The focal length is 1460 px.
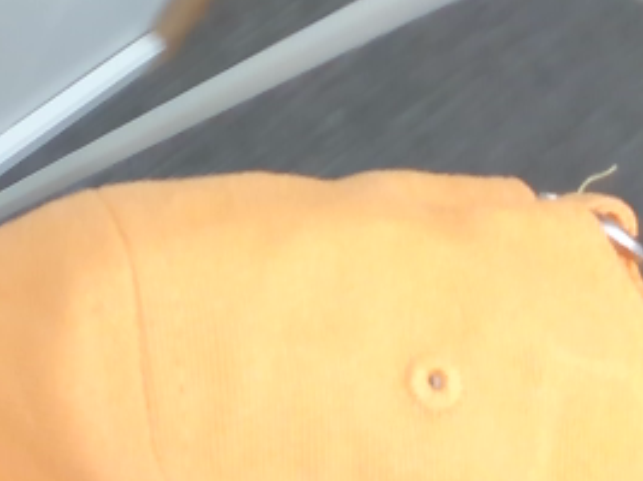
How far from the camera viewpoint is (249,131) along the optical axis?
148.1 centimetres

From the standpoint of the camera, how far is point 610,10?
173.6cm

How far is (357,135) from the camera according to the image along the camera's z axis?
1.553m

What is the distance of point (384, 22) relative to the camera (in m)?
0.628

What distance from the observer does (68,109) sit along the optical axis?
4.308 feet

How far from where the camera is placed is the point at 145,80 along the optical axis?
1441mm

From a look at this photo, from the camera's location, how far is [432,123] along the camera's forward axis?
1597 mm

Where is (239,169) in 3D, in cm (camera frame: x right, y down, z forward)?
(-8.1, -7.1, 146.9)

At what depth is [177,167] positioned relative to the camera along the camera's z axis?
143.5 cm

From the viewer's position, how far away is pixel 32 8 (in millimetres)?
953

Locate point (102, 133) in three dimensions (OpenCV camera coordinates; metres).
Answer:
(-0.211, -0.103, 1.398)

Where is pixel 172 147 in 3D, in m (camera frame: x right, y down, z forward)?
(-0.146, -0.091, 1.434)

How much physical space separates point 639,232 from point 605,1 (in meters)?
0.272
